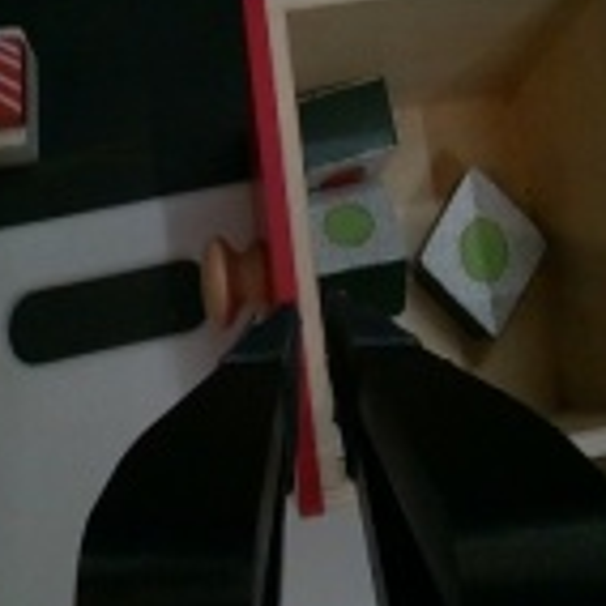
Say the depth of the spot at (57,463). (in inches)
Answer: Its depth is about 9.8 inches.
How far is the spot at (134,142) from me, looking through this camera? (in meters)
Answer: I'd say 0.268 meters.
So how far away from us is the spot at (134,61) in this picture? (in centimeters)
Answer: Looks like 27.3 centimeters.
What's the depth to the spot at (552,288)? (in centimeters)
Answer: Roughly 26.5 centimeters.
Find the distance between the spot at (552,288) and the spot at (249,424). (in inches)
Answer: Around 7.9 inches, point to point.
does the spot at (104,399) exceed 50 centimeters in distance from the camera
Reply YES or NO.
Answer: NO
